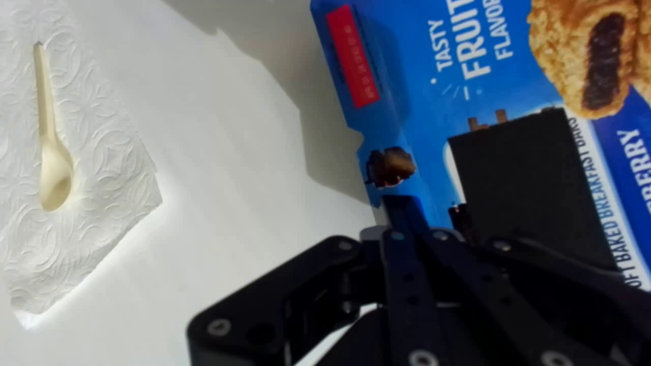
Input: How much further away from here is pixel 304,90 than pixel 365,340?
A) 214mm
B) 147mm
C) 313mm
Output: B) 147mm
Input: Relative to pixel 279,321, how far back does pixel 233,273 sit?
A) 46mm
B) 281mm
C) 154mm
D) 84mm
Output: C) 154mm
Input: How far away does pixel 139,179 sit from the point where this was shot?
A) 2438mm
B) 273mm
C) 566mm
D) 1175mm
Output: B) 273mm
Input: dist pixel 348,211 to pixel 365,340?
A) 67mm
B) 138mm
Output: B) 138mm
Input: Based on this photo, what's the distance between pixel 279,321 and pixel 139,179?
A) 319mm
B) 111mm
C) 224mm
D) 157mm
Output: C) 224mm
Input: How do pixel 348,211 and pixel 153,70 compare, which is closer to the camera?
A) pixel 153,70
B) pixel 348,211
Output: B) pixel 348,211
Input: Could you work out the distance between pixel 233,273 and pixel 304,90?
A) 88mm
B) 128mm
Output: B) 128mm
